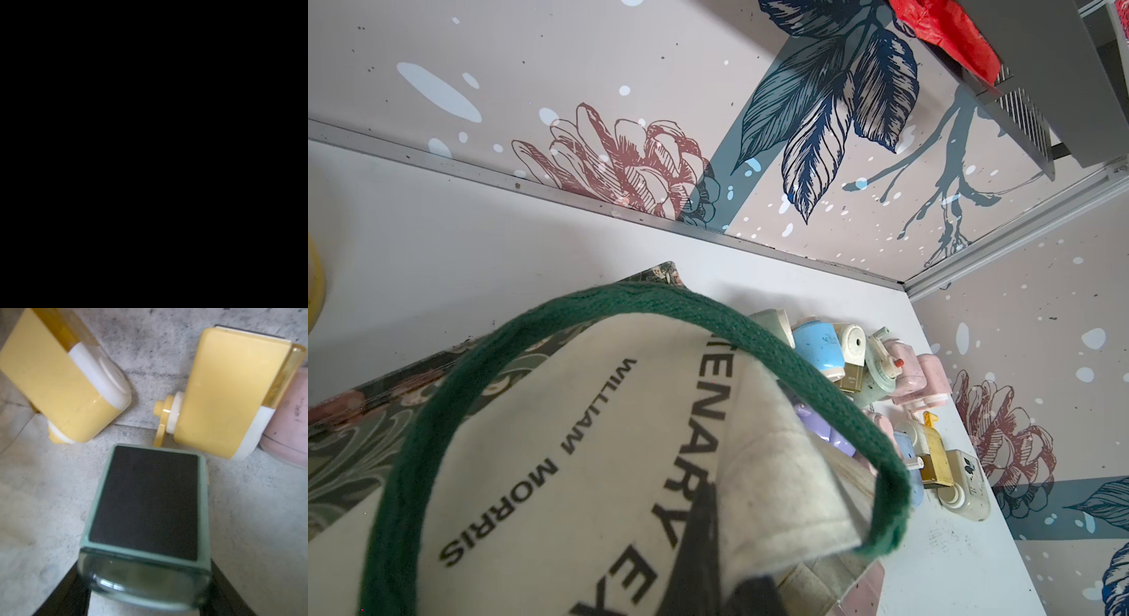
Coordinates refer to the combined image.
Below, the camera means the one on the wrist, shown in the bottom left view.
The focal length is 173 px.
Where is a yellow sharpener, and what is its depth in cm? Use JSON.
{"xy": [64, 387], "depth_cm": 12.3}
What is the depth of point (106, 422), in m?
0.146
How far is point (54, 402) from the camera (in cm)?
12.8
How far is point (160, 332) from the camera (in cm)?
13.8
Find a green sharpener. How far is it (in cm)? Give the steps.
Position in the image: (147, 505)
Edge pixels: (88, 515), (209, 537)
Size in pixels = √((209 − 88)² + (537 − 515)²) = 123 px
Actual size ≈ 4.8 cm
Distance = focal length × actual size / size in pixels = 173 × 4.8 / 123 = 6.8 cm
